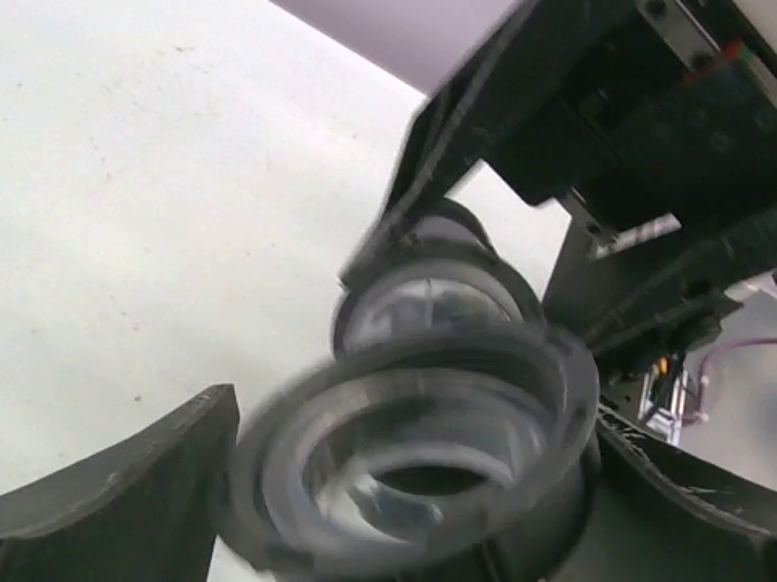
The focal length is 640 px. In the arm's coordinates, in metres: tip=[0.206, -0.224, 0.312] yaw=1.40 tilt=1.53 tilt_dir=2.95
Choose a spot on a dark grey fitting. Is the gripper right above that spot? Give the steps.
Dark grey fitting: pixel (408, 489)
Spot straight below the gripper: (388, 383)
Error right in the image ~ 0.006 m
Error up in the image ~ -0.022 m
Image right, in the arm's axes = (cos(yaw), sin(yaw)) = (cos(1.40), sin(1.40)) = (0.170, 0.985)
Image up, in the arm's axes = (-sin(yaw), cos(yaw)) = (-0.985, 0.170)
Move = error right * image right + error up * image up = 0.006 * (0.170, 0.985) + (-0.022) * (-0.985, 0.170) = (0.023, 0.002) m
Goal = tip + move = (0.206, -0.224) + (0.023, 0.002) = (0.229, -0.222) m
Distance to move = sqrt(0.023**2 + 0.002**2) = 0.023 m
Lined up (within 0.02 m)? 0.023 >= 0.02, so no
